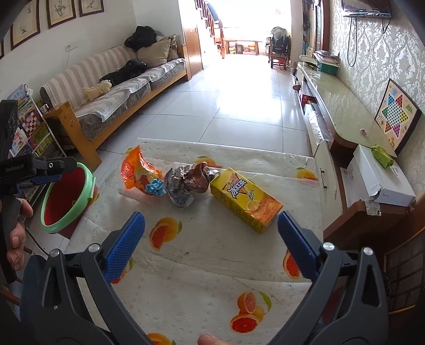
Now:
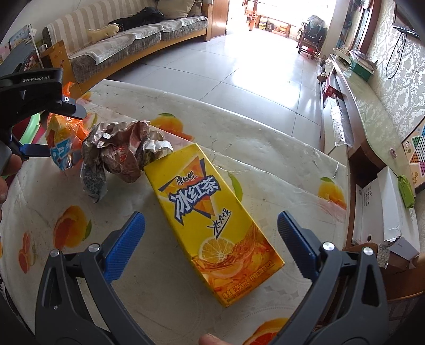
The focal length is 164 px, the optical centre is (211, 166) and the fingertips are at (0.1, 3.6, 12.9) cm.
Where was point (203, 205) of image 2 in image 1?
[242, 190]
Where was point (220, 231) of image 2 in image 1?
[252, 198]
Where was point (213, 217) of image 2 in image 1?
[247, 193]
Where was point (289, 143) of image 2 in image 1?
[274, 156]
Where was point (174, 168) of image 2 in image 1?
[225, 179]
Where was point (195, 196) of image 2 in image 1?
[238, 187]
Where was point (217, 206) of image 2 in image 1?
[248, 189]
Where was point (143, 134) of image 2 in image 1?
[205, 168]
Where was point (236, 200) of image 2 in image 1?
[255, 186]
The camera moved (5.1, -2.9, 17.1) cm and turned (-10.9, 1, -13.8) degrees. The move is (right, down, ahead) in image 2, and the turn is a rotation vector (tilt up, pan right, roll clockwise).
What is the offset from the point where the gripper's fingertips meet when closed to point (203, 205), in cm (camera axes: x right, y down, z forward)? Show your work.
Match in image 1: (242, 190)
Lens distortion: small
With the camera's turn undone = (242, 190) rotated by (10.9, -1, 13.8) degrees = (236, 165)
Shift in y = 165 - 205 = -40 px
Pixels from centre = 165 - 166 = -1 px
Depth = (focal length * move down - pixels from centre * move ahead) / shift = (164 * (-2.9) - (-1) * 17.1) / (-40) = (-475.6 - (-17.1)) / (-40) = -458.5 / (-40) = 11.5 cm
Right of the camera = (x - centre x) * depth / focal length = (203 - 211) * 11.5 / 164 = -0.6 cm
Down from the camera = (y - centre y) * depth / focal length = (205 - 166) * 11.5 / 164 = 2.7 cm
From the fingertips = (right, down, depth) - fingertips = (-0.6, 2.7, 11.5) - (0.1, 3.6, 12.9) = (-0.7, -0.9, -1.4) cm
Between the fingers? maybe
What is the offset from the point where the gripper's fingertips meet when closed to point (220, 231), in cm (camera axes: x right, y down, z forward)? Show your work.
Match in image 1: (252, 198)
Lens distortion: small
With the camera's turn undone = (252, 198) rotated by (10.9, -1, 13.8) degrees = (243, 175)
Shift in y = 175 - 231 = -56 px
Pixels from centre = 175 - 166 = 9 px
Depth = (focal length * move down - pixels from centre * move ahead) / shift = (164 * (-2.9) - 9 * 17.1) / (-56) = (-475.6 - 153.9) / (-56) = -629.5 / (-56) = 11.2 cm
Right of the camera: about 0.7 cm
Down from the camera: about 4.8 cm
From the fingertips = (right, down, depth) - fingertips = (0.7, 4.8, 11.2) - (0.1, 3.6, 12.9) = (0.6, 1.2, -1.7) cm
Between the fingers? yes
